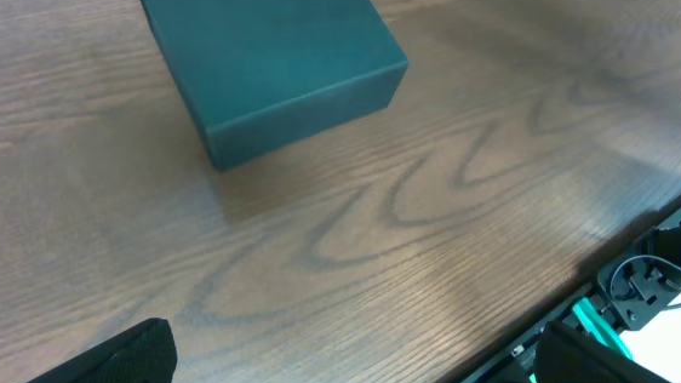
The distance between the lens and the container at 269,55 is 0.354 m.
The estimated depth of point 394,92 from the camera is 0.427 m.
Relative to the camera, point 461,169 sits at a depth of 0.449 m.
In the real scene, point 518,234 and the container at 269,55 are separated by 0.322 m, point to point.
